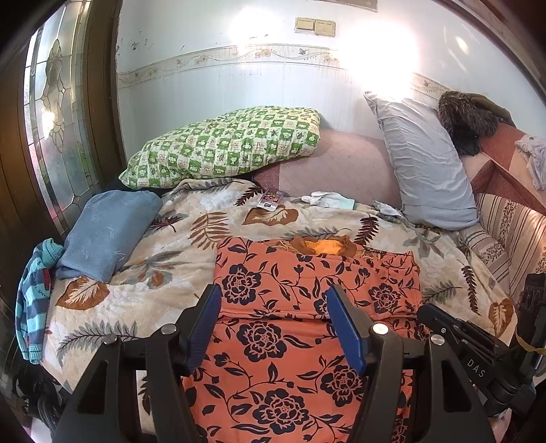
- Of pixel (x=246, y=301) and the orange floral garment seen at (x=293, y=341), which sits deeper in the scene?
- Pixel (x=246, y=301) is deeper.
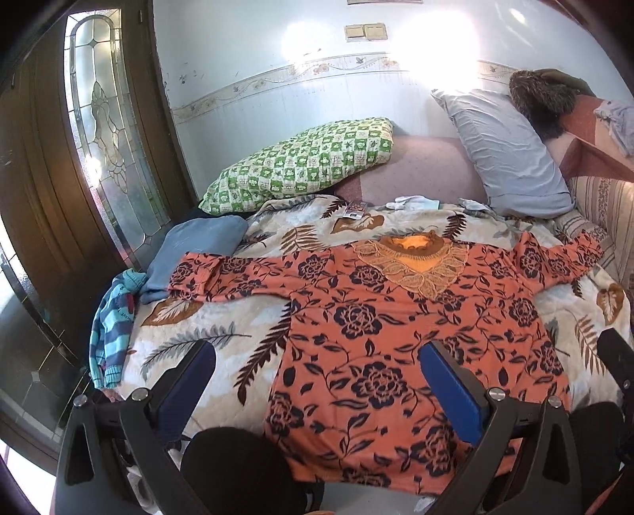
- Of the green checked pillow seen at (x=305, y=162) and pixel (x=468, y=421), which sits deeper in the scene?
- The green checked pillow seen at (x=305, y=162) is deeper.
